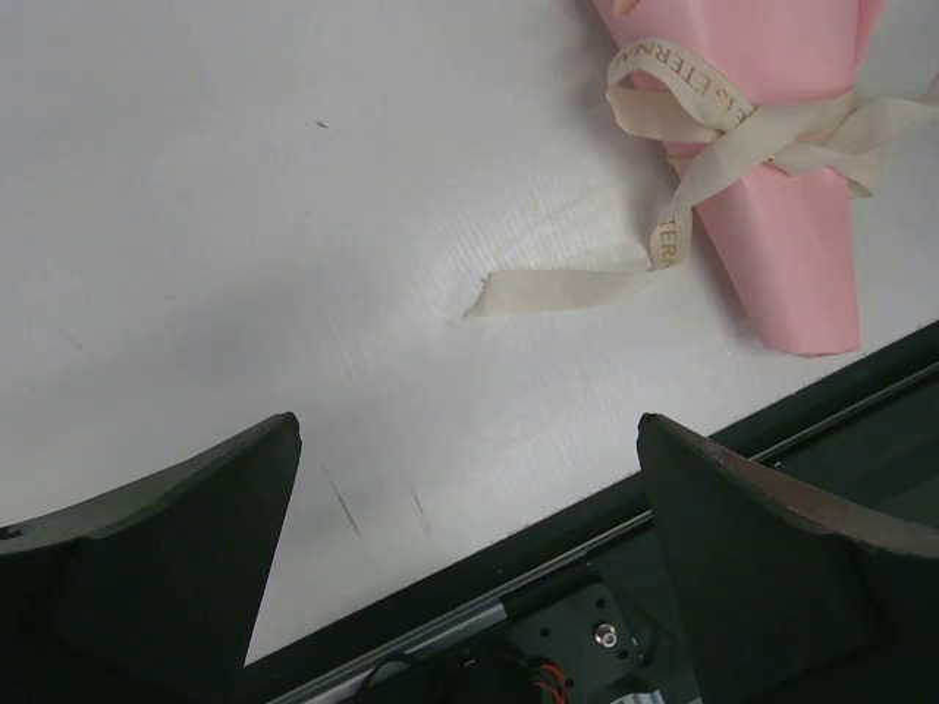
- lateral move to align with the cream ribbon at (732, 126) (m; count right as positive): +0.132
